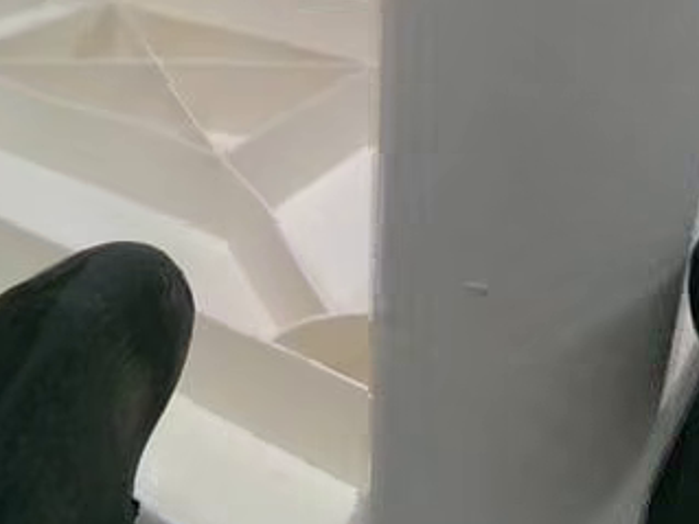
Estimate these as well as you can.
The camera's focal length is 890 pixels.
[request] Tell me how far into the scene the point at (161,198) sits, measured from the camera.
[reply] Around 31.3 centimeters.
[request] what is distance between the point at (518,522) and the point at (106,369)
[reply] Around 4.9 centimeters.
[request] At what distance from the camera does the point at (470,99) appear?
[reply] It's roughly 8.1 centimeters from the lens.
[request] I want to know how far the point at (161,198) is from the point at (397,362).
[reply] Around 22.9 centimeters, point to point.
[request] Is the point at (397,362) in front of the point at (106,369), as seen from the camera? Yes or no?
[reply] no
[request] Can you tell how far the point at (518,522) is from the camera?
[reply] Its depth is about 9.8 centimeters.
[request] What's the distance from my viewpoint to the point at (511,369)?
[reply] Its depth is about 9.1 centimeters.
